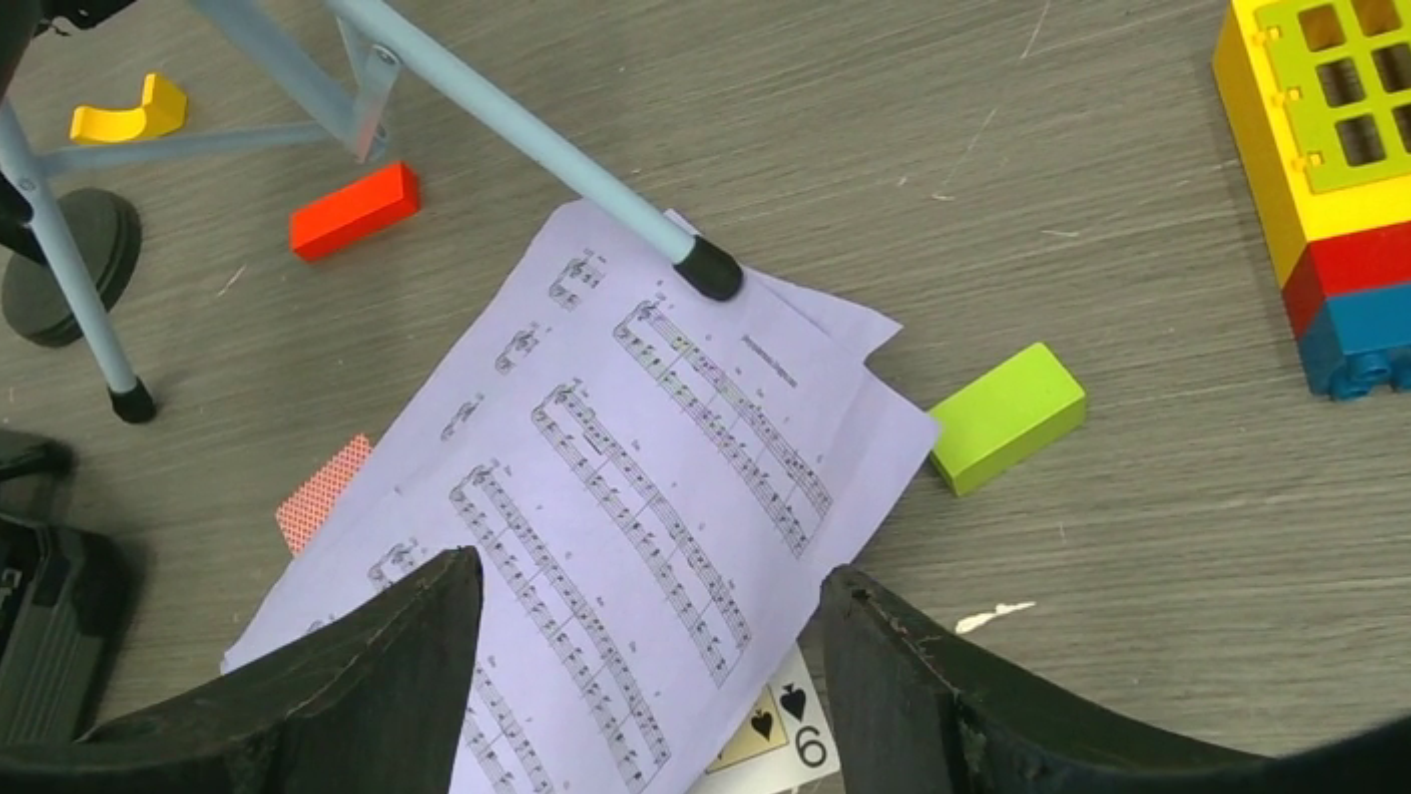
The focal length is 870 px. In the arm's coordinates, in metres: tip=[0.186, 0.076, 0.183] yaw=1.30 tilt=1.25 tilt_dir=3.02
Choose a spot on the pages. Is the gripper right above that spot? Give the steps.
Pages: at (650, 462)
Going straight down, the gripper lands at: (855, 686)
Offset right in the image ≈ -0.068 m
Offset up in the image ≈ 0.084 m
Image right, in the arm's axes = (cos(yaw), sin(yaw)) = (cos(1.30), sin(1.30)) = (0.267, 0.964)
Image up, in the arm's axes = (-sin(yaw), cos(yaw)) = (-0.964, 0.267)
Move = offset right · image right + offset up · image up = -0.068 · (0.267, 0.964) + 0.084 · (-0.964, 0.267) = (-0.099, -0.043) m
Goal = tip + move = (0.186, 0.076) + (-0.099, -0.043) = (0.087, 0.033) m
Distance to move = √((-0.099)² + (-0.043)²) = 0.108 m
Lined up (within 0.02 m)? 0.108 ≥ 0.02, so no
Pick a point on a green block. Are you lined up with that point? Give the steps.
Green block: at (1007, 416)
Going straight down, the gripper lands at: (855, 686)
Offset right in the image ≈ 0.060 m
Offset up in the image ≈ 0.082 m
Image right, in the arm's axes = (cos(yaw), sin(yaw)) = (cos(1.30), sin(1.30)) = (0.267, 0.964)
Image up, in the arm's axes = (-sin(yaw), cos(yaw)) = (-0.964, 0.267)
Move = offset right · image right + offset up · image up = 0.060 · (0.267, 0.964) + 0.082 · (-0.964, 0.267) = (-0.063, 0.080) m
Goal = tip + move = (0.186, 0.076) + (-0.063, 0.080) = (0.123, 0.156) m
Distance to move = √((-0.063)² + 0.080²) = 0.102 m
Lined up (within 0.02 m)? 0.102 ≥ 0.02, so no
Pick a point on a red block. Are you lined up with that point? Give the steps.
Red block: at (353, 211)
Going straight down, the gripper lands at: (855, 686)
Offset right in the image ≈ -0.244 m
Offset up in the image ≈ 0.251 m
Image right, in the arm's axes = (cos(yaw), sin(yaw)) = (cos(1.30), sin(1.30)) = (0.267, 0.964)
Image up, in the arm's axes = (-sin(yaw), cos(yaw)) = (-0.964, 0.267)
Move = offset right · image right + offset up · image up = -0.244 · (0.267, 0.964) + 0.251 · (-0.964, 0.267) = (-0.307, -0.168) m
Goal = tip + move = (0.186, 0.076) + (-0.307, -0.168) = (-0.121, -0.092) m
Distance to move = √((-0.307)² + (-0.168)²) = 0.350 m
Lined up (within 0.02 m)? 0.350 ≥ 0.02, so no
